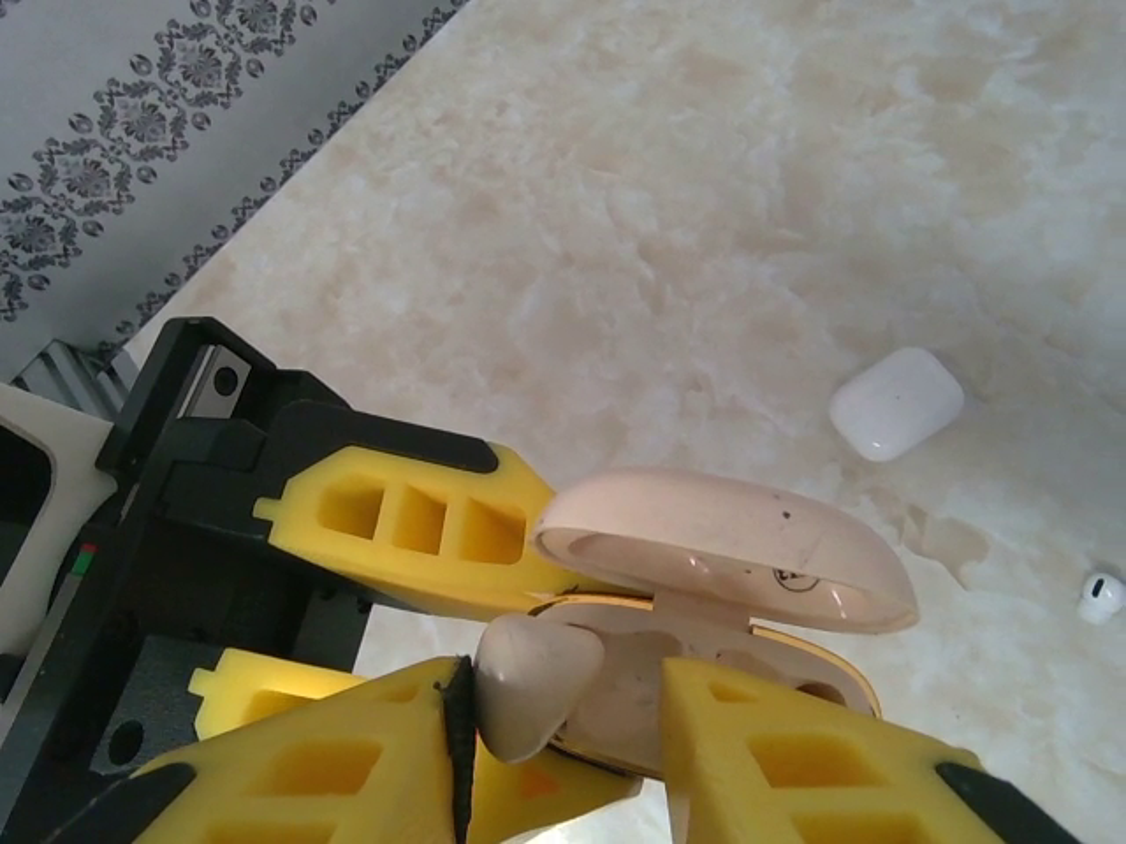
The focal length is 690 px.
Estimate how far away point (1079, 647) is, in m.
0.303
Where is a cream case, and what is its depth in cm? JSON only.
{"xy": [722, 549], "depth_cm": 8.7}
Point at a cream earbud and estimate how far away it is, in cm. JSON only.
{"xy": [530, 683], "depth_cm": 8.7}
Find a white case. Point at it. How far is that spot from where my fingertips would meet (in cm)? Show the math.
Where the fingertips would meet: pixel (568, 690), depth ≈ 9.3 cm
White case: pixel (898, 401), depth ≈ 34.0 cm
Forward = object depth − fingertip depth = 34.0 − 9.3 = 24.7 cm
Right of the fingertips ≈ 16.5 cm
Down from the fingertips ≈ -4.9 cm
Distance = √(forward² + right² + down²) = √(24.7² + 16.5² + (-4.9)²) = 30.1 cm
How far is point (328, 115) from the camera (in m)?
0.610
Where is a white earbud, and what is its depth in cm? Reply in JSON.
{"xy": [1102, 598], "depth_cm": 29.6}
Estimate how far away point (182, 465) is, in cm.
11.6
